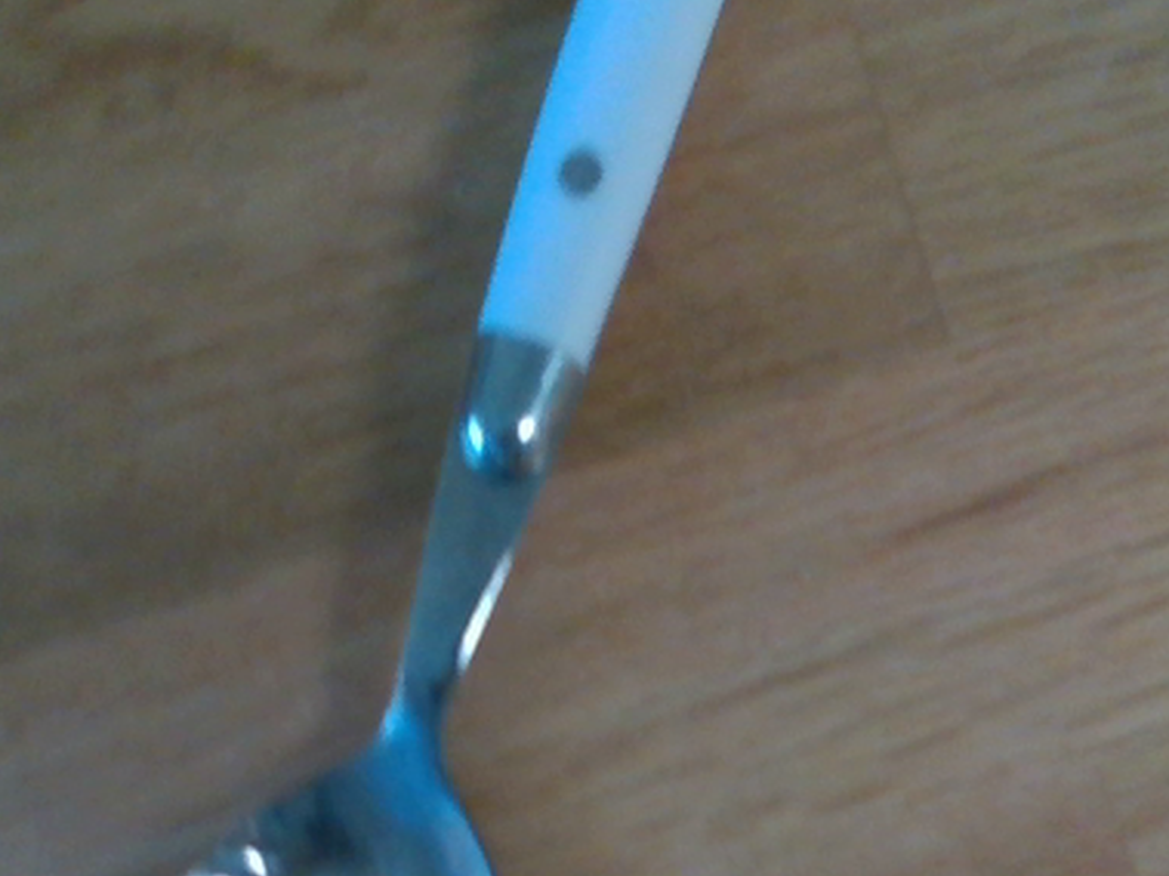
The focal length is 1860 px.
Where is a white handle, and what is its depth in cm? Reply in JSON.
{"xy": [636, 38], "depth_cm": 21.2}
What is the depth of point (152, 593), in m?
0.22
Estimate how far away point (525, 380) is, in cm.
20.8
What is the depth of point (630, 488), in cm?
22.1
